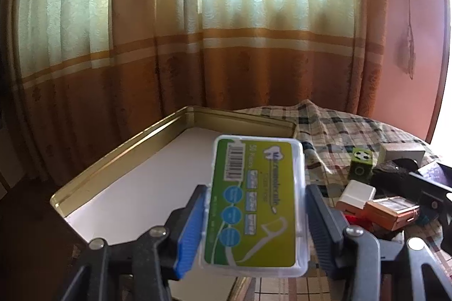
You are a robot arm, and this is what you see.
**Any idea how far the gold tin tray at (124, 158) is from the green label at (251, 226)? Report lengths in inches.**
8.7

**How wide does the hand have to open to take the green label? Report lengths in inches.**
1.6

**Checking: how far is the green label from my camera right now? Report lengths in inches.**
3.7

